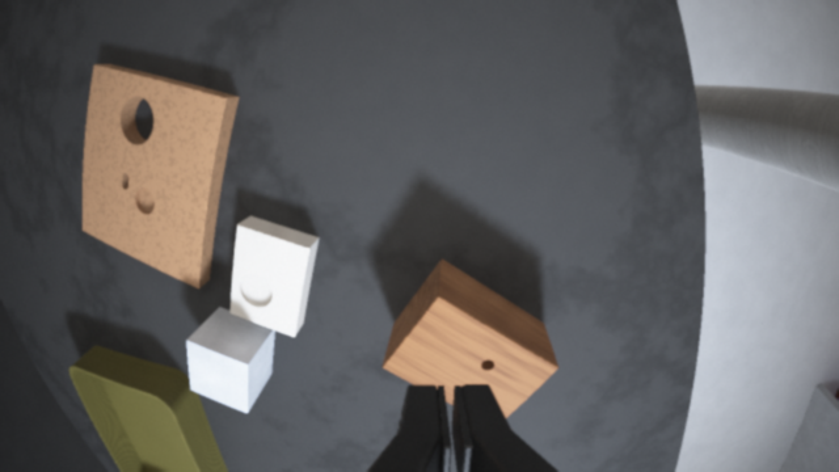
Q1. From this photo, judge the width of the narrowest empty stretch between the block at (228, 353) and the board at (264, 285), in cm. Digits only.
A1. 1.1

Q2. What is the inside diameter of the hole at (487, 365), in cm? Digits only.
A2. 0.7

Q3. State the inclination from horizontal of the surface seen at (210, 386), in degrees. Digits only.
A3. 0

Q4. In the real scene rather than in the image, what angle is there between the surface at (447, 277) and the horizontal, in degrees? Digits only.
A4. 90

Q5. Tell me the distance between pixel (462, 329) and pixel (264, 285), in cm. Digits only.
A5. 12.6

